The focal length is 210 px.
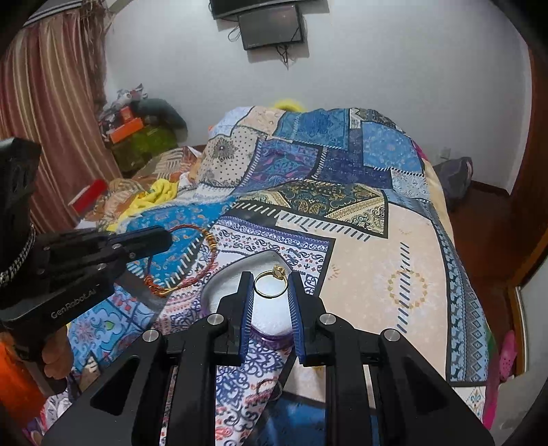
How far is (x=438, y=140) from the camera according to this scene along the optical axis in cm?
106.3

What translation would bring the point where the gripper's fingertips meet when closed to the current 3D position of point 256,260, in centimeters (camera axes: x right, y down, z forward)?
(-1.2, 0.0, 9.6)

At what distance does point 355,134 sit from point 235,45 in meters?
1.16

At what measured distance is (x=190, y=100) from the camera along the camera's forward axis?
1439mm

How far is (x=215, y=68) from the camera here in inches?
47.50

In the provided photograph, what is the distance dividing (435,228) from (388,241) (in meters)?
0.11

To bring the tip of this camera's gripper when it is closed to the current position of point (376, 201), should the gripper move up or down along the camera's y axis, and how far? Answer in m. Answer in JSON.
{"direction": "up", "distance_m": 0.078}

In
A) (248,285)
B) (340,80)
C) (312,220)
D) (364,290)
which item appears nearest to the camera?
(248,285)

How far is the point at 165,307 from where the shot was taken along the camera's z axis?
0.23 meters

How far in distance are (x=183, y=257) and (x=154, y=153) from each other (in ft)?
5.16

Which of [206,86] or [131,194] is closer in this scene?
[131,194]

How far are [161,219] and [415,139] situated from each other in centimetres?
161.3

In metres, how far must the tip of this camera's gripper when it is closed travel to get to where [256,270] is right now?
0.09

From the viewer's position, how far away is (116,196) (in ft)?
2.80

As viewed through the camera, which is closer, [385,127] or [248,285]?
[248,285]

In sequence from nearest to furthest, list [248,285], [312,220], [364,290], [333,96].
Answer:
[248,285], [364,290], [312,220], [333,96]

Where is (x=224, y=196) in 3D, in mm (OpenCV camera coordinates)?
(-107, -79, 532)

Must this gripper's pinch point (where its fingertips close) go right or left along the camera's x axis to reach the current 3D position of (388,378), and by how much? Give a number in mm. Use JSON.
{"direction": "right", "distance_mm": 39}

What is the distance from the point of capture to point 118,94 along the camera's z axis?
127.1 cm

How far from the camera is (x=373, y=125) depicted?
0.59 m

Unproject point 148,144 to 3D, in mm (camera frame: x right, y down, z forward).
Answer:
(-938, -651, 1402)

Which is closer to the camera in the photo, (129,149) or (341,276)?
(341,276)

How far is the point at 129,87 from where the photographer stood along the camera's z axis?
142.3 centimetres

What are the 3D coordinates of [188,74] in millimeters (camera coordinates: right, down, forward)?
(-613, -1204, 1273)

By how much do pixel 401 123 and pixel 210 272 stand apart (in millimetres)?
1528

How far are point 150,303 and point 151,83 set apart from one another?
2.00 metres

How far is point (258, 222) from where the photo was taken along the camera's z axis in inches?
11.95
